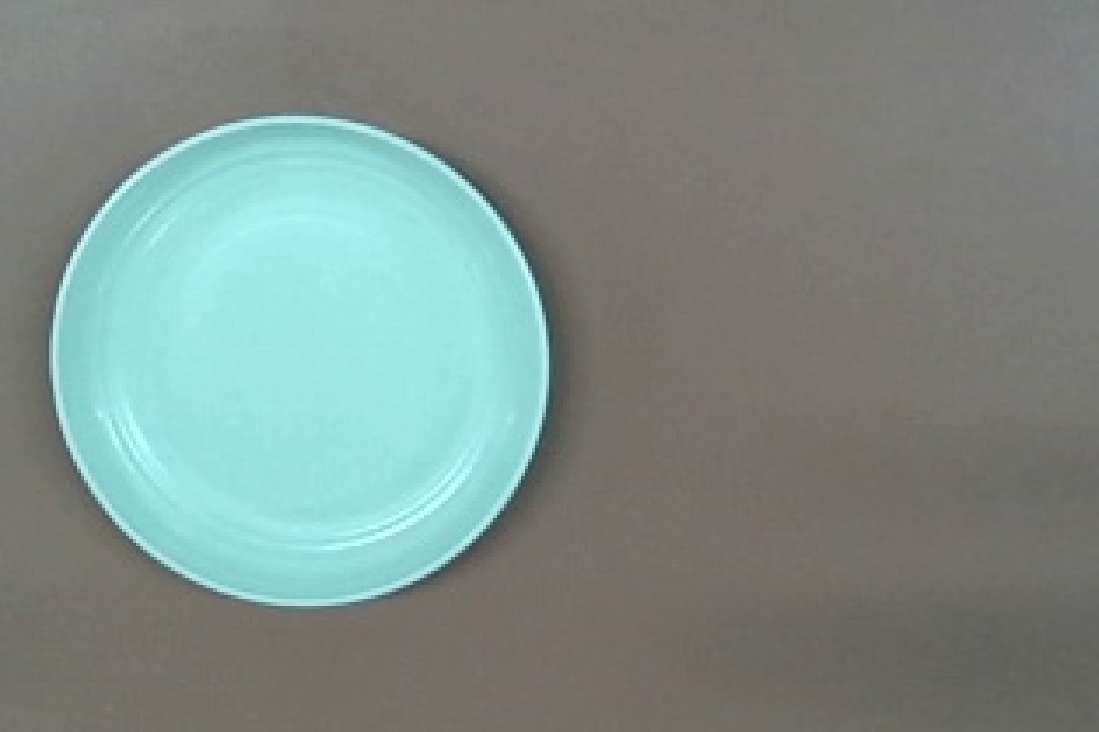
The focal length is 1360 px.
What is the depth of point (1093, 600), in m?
0.571
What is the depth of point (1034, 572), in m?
0.570
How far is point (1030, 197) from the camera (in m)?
0.547
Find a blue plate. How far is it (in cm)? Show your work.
Pixel: (299, 362)
Endpoints: (50, 360), (547, 360)
Span in pixels = 547 - 50 = 497 px
True span: about 19.8 cm
Depth = focal length * true span / span in pixels = 1360 * 19.8 / 497 = 54.2 cm
